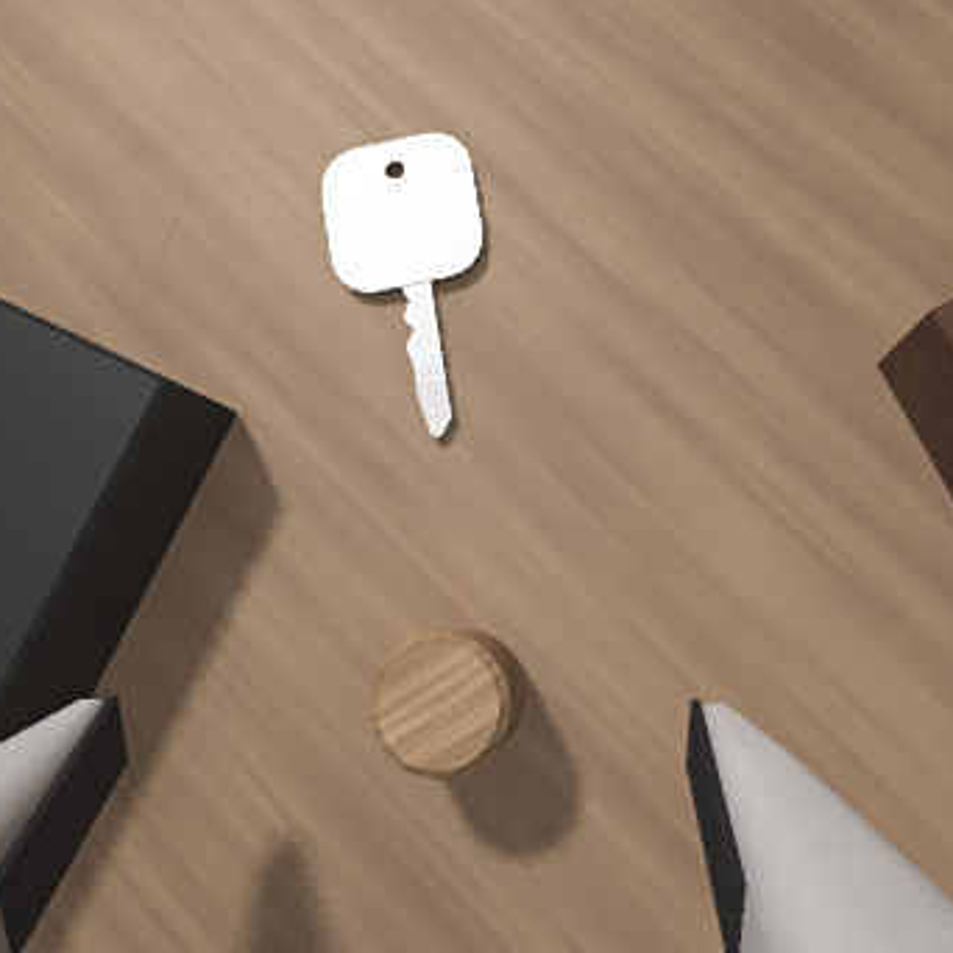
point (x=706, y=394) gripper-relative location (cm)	right: 5, then up: 3, then forward: 5
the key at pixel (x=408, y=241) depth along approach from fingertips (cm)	7
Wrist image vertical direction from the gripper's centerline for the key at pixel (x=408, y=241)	up
